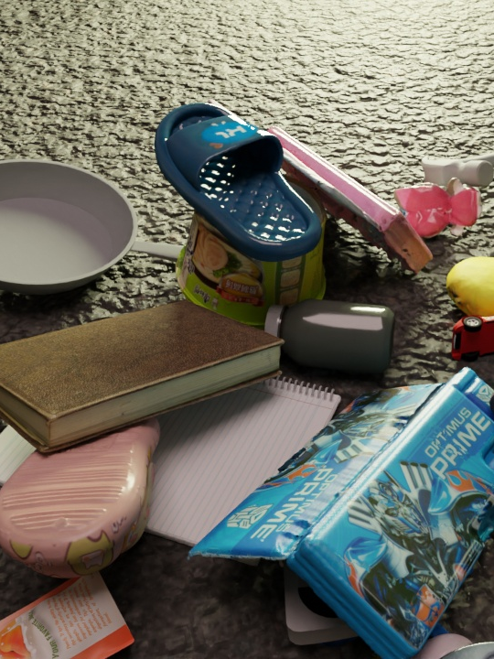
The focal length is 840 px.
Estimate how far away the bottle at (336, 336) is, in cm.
73.2
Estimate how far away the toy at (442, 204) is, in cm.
90.3
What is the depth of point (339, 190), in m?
0.834
